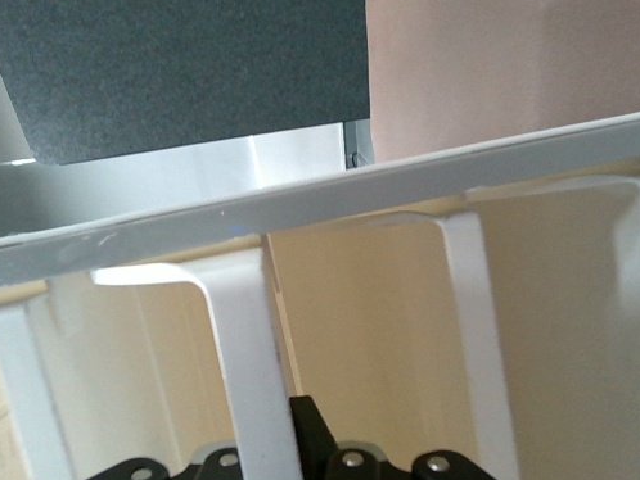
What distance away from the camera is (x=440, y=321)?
0.540 feet

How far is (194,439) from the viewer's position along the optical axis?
0.22 metres

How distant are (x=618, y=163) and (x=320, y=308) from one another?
118 mm

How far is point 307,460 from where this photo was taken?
119 millimetres

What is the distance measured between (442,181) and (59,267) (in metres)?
0.11

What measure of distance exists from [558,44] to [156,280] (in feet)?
0.71

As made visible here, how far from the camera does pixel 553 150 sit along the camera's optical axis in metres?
0.15

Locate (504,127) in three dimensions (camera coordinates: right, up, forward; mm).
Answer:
(111, 68, 301)

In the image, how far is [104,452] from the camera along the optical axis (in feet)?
0.53

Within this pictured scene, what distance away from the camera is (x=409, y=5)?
0.42m

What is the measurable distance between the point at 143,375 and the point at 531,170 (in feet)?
0.52

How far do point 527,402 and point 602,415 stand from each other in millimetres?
35

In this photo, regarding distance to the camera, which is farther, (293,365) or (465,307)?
(293,365)

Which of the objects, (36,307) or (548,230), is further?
(548,230)

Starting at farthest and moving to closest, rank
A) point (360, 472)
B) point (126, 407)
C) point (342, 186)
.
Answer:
point (126, 407), point (342, 186), point (360, 472)

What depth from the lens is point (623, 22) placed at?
19.7 cm

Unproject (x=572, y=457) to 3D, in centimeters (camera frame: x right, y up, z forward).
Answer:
(12.0, -10.3, 23.2)

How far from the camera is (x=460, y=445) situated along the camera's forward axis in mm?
171

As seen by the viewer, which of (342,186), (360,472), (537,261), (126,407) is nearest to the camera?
(360,472)

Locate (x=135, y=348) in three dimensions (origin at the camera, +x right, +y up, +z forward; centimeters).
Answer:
(-7.2, -4.2, 19.3)

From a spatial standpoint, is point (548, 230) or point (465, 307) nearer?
point (465, 307)

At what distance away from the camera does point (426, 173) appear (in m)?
0.14

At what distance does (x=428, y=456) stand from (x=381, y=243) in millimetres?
86
